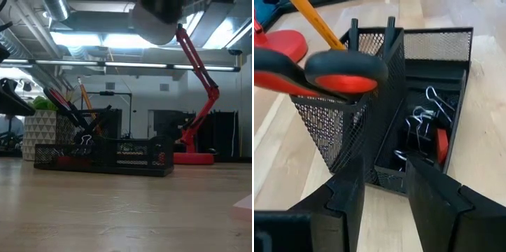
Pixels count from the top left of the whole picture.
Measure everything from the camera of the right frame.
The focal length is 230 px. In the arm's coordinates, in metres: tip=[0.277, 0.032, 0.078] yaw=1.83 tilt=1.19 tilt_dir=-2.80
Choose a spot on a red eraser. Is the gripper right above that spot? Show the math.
Red eraser: at (440, 143)
Spot straight below the gripper: (400, 239)
Offset right in the image ≈ 0.044 m
Offset up in the image ≈ 0.070 m
Image right, in the arm's axes = (cos(yaw), sin(yaw)) = (cos(1.83), sin(1.83)) = (-0.256, 0.967)
Image up, in the arm's axes = (-sin(yaw), cos(yaw)) = (-0.967, -0.256)
Move = offset right × image right + offset up × image up = 0.044 × (-0.256, 0.967) + 0.070 × (-0.967, -0.256) = (-0.079, 0.025) m
New position = tip + move = (0.277, 0.032) + (-0.079, 0.025) = (0.198, 0.057) m
Distance to move = √((-0.079)² + 0.025²) = 0.083 m
Lined up (within 0.02 m)? 0.083 ≥ 0.02, so no
